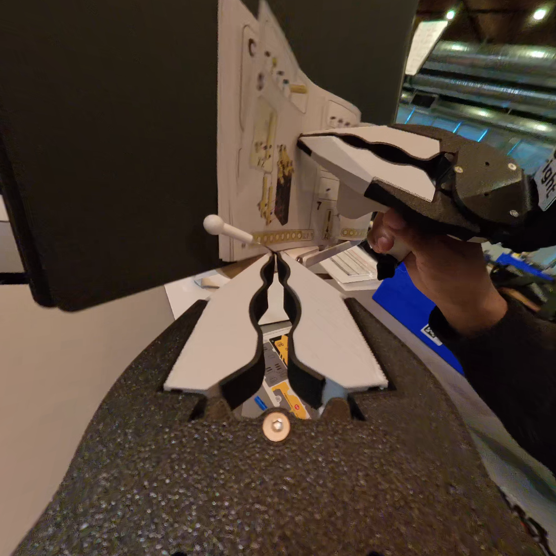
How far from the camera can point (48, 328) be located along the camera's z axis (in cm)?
20.9

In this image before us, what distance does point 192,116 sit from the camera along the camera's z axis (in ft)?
0.363

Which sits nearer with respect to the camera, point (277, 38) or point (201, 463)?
point (201, 463)

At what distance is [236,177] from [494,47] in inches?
227.23

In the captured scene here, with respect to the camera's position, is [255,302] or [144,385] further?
[255,302]

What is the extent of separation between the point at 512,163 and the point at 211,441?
0.245 meters

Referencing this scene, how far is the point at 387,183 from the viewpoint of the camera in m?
0.153

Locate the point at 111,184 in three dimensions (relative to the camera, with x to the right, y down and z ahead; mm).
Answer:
(-67, -37, 94)

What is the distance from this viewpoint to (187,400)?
0.061m

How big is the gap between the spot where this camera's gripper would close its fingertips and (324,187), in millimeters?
99

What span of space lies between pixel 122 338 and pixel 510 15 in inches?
224.82

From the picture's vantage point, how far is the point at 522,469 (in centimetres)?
31.0

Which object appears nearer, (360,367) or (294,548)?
(294,548)

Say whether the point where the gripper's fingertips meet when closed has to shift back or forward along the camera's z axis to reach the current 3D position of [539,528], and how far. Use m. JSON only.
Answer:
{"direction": "forward", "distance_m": 0.096}

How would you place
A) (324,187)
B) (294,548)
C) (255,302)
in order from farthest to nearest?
1. (324,187)
2. (255,302)
3. (294,548)

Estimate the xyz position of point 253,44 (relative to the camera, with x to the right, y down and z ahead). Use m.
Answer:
(-0.013, -0.125, 0.125)

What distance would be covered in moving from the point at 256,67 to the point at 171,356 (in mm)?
155

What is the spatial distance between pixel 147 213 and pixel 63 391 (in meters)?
0.173

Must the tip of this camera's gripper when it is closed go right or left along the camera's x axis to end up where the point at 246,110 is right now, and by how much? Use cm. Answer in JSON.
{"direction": "left", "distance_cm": 1.8}

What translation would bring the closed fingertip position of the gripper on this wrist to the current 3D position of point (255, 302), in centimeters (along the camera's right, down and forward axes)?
(-0.9, 2.4, -5.7)

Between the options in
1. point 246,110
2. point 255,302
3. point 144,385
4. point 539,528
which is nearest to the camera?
point 144,385

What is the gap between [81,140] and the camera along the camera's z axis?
0.083 metres

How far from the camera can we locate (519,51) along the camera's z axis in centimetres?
329.2

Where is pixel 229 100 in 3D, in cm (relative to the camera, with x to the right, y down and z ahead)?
(-2.6, -9.3, 12.3)

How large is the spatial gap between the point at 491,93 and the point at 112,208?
637.6cm

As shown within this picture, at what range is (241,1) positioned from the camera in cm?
11.4

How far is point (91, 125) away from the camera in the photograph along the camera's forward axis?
84 millimetres
